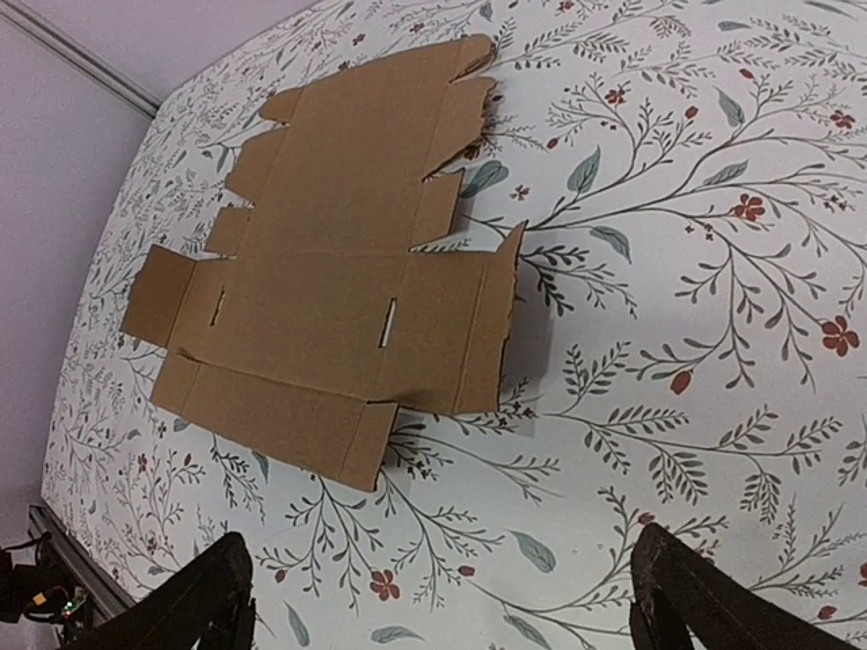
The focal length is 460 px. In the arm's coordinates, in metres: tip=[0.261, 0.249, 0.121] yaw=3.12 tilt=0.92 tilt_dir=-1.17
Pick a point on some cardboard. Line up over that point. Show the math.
Cardboard: pixel (320, 325)
Going straight down, the gripper lands at: (562, 523)
Gap right in the image ~ -0.143 m
Gap up in the image ~ 0.122 m
Image right, in the arm's axes = (cos(yaw), sin(yaw)) = (cos(3.12), sin(3.12)) = (-1.000, 0.022)
Image up, in the arm's axes = (-sin(yaw), cos(yaw)) = (-0.022, -1.000)
Move = gap right * image right + gap up * image up = -0.143 * (-1.000, 0.022) + 0.122 * (-0.022, -1.000) = (0.140, -0.125) m
Target = tip + move = (0.261, 0.249) + (0.140, -0.125) = (0.401, 0.124) m
Distance to move = sqrt(0.140**2 + (-0.125)**2) = 0.188 m
Lined up before the move (within 0.02 m)? 0.188 >= 0.02, so no
